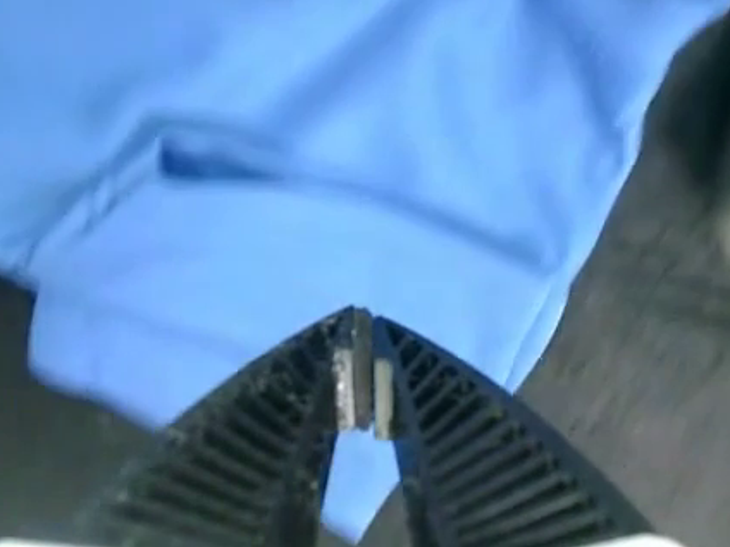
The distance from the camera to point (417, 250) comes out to 21.1cm.
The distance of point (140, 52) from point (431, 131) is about 7.5cm.
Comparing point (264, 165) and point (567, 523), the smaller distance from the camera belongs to point (567, 523).
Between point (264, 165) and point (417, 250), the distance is 4.7cm.
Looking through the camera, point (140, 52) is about 19.3cm away.
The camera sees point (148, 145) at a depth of 20.3cm.
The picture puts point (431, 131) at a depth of 19.6cm.
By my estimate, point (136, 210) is 21.2cm from the camera.
